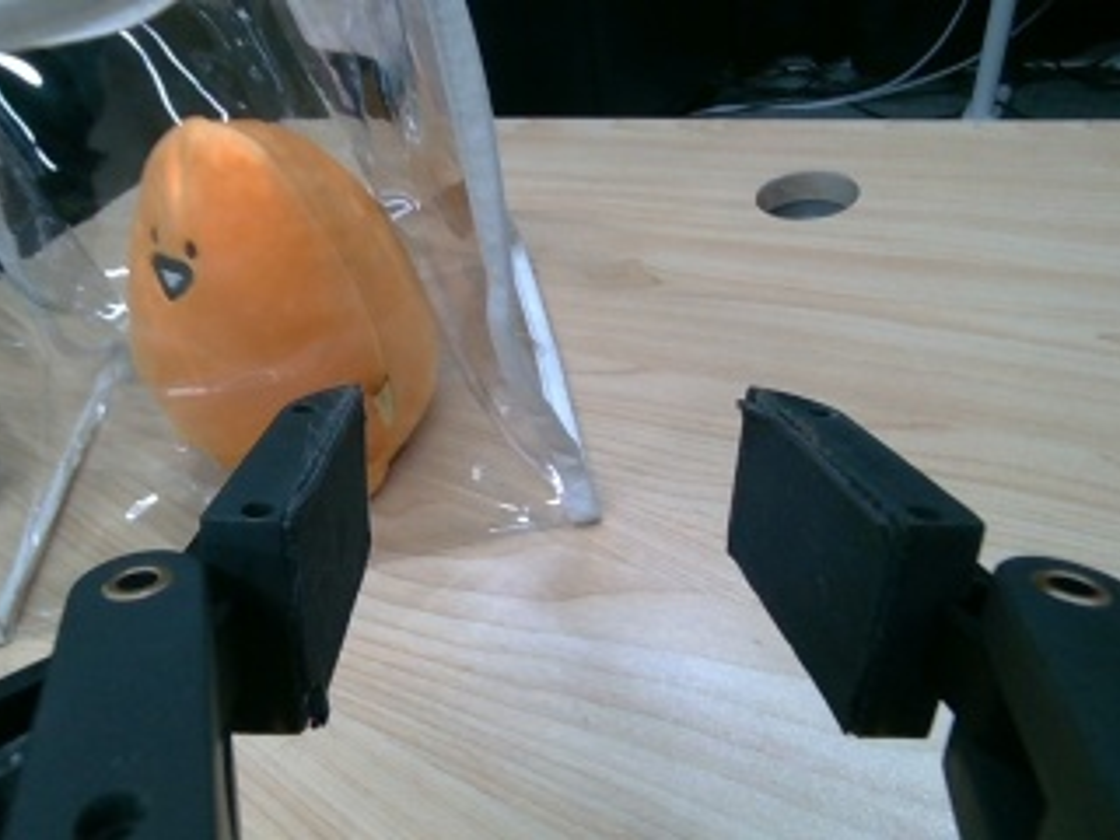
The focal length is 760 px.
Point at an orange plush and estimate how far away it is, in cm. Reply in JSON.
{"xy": [281, 313], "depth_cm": 24.8}
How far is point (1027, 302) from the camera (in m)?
0.30
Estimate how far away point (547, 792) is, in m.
0.21
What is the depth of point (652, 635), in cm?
23.7
